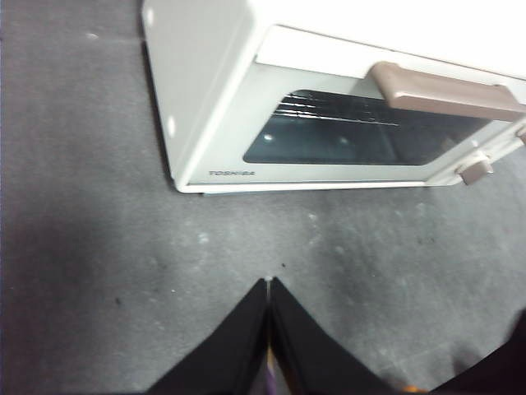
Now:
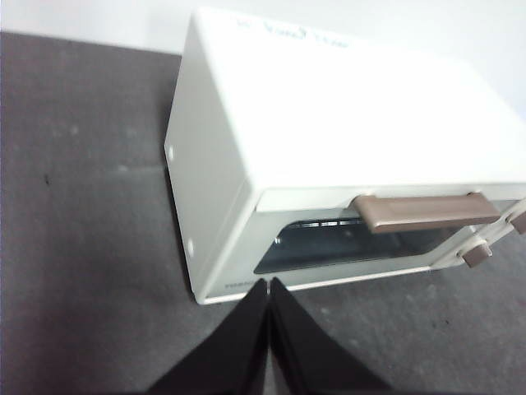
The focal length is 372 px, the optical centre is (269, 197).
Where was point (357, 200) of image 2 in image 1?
[377, 67]
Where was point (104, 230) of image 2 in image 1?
[69, 103]
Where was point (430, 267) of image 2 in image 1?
[424, 182]
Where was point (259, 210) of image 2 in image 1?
[259, 60]
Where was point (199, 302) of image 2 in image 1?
[179, 189]
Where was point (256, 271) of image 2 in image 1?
[245, 158]
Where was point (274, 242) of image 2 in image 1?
[270, 118]
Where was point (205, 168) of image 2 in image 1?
[193, 19]
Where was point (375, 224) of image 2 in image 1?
[397, 94]
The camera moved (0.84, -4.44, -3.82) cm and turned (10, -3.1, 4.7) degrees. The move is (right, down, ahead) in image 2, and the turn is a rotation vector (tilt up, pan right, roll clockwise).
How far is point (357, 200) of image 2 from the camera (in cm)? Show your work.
Same point in image 1: (377, 67)
Lens distortion: small
Without the rotation = (377, 67) rotated by (-10, 3.1, -4.7) degrees = (386, 126)
Shift in y = 126 − 200 = -74 px
Pixels from centre = 126 − 197 = -71 px
Depth = (focal length × move down − pixels from centre × move ahead) / shift = (372 × (-4.44) − (-71) × (-3.82)) / (-74) = (-1651.68 − 271.22) / (-74) = -1922.9 / (-74) = 26.0 cm
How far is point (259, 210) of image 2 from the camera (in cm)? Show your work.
Same point in image 1: (259, 60)
Lens distortion: small
Without the rotation = (259, 60) rotated by (-10, 3.1, -4.7) degrees = (271, 130)
Shift in y = 130 − 210 = -80 px
Pixels from centre = 130 − 197 = -67 px
Depth = (focal length × move down − pixels from centre × move ahead) / shift = (372 × (-4.44) − (-67) × (-3.82)) / (-80) = (-1651.68 − 255.94) / (-80) = -1907.62 / (-80) = 23.8 cm
